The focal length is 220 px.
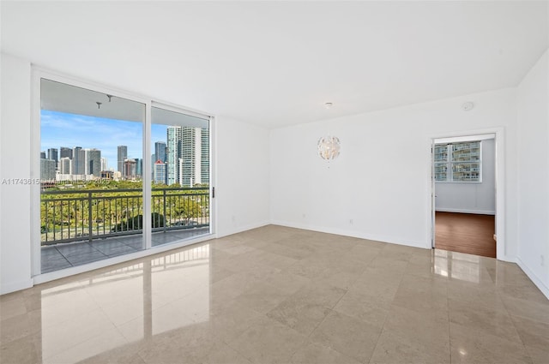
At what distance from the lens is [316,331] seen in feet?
6.28

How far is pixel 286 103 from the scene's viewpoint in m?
4.18

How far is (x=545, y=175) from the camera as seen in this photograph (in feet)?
8.29

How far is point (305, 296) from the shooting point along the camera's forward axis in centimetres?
248

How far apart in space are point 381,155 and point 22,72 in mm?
5651

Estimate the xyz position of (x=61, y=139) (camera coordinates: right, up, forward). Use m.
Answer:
(-3.50, 0.70, 3.61)

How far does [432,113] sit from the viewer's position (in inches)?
159

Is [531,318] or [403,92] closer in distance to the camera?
[531,318]

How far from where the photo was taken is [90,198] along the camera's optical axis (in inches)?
175

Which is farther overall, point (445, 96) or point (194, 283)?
point (445, 96)

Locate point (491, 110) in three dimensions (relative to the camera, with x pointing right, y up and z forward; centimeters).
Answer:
(351, 117, 356)

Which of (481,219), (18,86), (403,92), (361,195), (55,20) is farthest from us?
(481,219)

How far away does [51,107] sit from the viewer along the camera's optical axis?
152 inches

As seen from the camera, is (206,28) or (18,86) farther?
(18,86)

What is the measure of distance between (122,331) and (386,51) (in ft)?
12.4

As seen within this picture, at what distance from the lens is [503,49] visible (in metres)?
2.39

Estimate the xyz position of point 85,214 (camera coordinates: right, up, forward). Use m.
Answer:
(-3.82, -0.66, 4.44)

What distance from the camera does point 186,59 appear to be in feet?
8.54

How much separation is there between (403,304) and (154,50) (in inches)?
150

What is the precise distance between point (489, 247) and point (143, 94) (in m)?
6.80

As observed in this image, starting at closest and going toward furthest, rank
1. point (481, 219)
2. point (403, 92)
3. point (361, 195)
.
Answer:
point (403, 92), point (361, 195), point (481, 219)

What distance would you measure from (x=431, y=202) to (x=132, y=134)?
5.78 meters

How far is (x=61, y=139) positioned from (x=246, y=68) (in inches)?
131
